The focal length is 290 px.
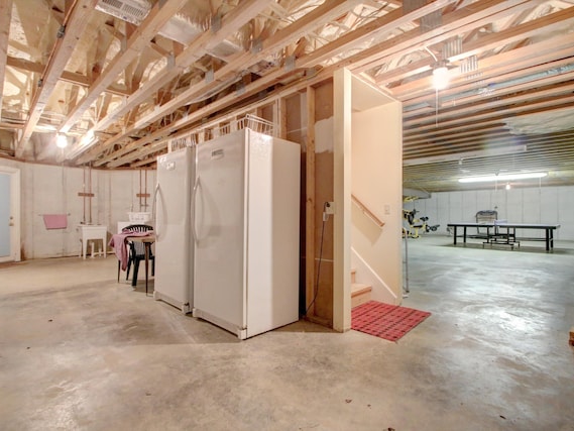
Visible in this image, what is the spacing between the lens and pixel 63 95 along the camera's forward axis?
14.7 feet

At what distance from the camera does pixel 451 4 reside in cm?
211

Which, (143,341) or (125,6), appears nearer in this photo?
(125,6)

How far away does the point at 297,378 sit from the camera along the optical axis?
6.67ft

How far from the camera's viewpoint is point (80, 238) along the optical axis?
770cm

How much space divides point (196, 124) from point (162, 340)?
3453 millimetres

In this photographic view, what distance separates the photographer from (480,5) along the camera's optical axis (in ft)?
6.51

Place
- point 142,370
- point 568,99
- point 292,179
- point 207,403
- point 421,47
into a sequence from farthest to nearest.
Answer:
point 568,99 > point 292,179 > point 421,47 > point 142,370 > point 207,403

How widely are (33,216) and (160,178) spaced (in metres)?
5.67

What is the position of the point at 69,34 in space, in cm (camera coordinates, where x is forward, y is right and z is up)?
(224, -172, 142)

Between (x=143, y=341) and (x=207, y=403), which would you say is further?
(x=143, y=341)

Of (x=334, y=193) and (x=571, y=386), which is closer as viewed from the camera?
(x=571, y=386)

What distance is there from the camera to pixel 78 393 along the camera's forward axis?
179 centimetres

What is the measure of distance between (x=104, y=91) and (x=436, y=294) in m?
5.06

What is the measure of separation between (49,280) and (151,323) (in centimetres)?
316

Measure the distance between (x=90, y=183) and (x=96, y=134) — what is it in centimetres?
363

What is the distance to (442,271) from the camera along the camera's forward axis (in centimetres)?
594

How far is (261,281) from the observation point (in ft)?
9.09

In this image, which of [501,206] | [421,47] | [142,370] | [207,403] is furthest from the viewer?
[501,206]

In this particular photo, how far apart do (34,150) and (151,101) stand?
188 inches

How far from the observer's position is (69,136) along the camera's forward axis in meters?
6.34

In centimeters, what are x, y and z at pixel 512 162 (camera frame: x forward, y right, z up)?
(799, 593, 141)

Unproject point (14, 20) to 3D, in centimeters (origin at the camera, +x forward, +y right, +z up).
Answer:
(266, -258, 185)
